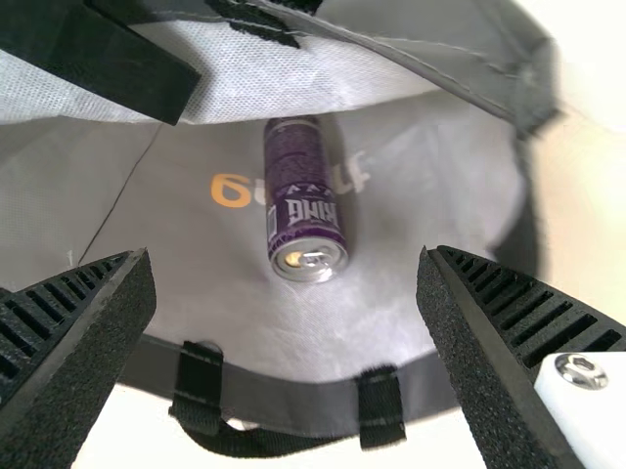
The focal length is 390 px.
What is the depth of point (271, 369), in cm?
24.4
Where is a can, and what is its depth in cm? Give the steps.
Position in the image: (307, 251)
Edge pixels: (266, 203), (335, 196)
Span in pixels = √((335 − 266)² + (203 − 196)²) = 69 px
True span ≈ 5.3 cm
Depth = focal length × true span / span in pixels = 390 × 5.3 / 69 = 30.0 cm
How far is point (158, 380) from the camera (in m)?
0.190
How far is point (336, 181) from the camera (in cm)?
33.5
